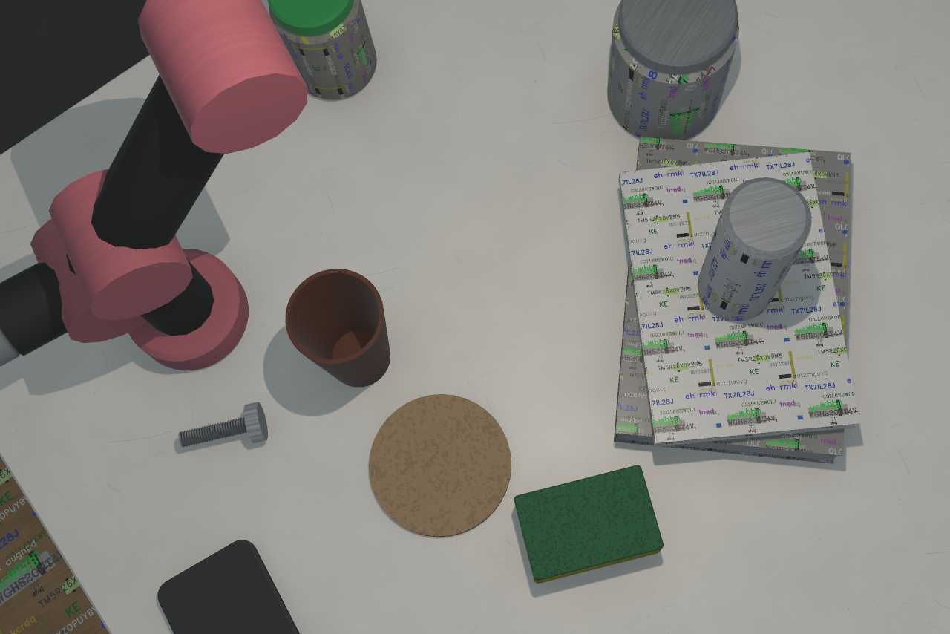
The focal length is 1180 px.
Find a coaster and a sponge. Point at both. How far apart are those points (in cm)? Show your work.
Coaster: at (440, 465), depth: about 84.8 cm
Sponge: at (588, 524), depth: about 80.2 cm
Gap in the image plane: about 10.8 cm
Depth gap = 84.8 - 80.2 = 4.6 cm
Straight-line distance = sqrt(gap in the image plane^2 + depth gap^2) = sqrt(10.8^2 + 4.6^2) = 11.7 cm
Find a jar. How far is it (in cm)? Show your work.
Position in the image: (670, 64)
Edge pixels: (609, 64), (728, 71)
Size in the image = sqrt((728 - 609)^2 + (71 - 64)^2) = 119 px
Actual size: about 8.5 cm
Depth = focal length * actual size / size in the image = 1180 * 8.5 / 119 = 84.3 cm
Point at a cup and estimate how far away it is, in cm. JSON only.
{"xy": [340, 326], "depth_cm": 86.7}
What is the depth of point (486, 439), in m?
0.851
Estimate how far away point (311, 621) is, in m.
0.826
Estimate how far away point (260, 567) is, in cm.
83.1
